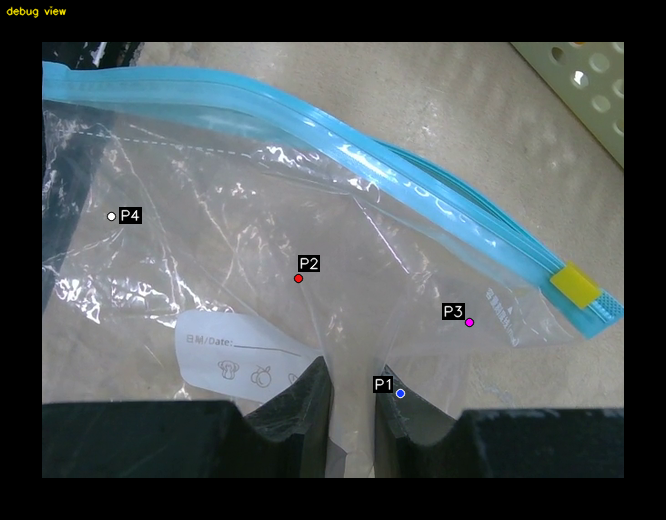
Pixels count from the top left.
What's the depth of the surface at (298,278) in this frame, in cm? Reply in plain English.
The distance from the camera to the surface at (298,278) is 20.1 cm.
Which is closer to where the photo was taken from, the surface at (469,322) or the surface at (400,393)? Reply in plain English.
Of the surface at (469,322) and the surface at (400,393), the shallower in depth is the surface at (400,393).
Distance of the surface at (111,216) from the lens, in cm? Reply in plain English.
The camera sees the surface at (111,216) at a depth of 20.5 cm.
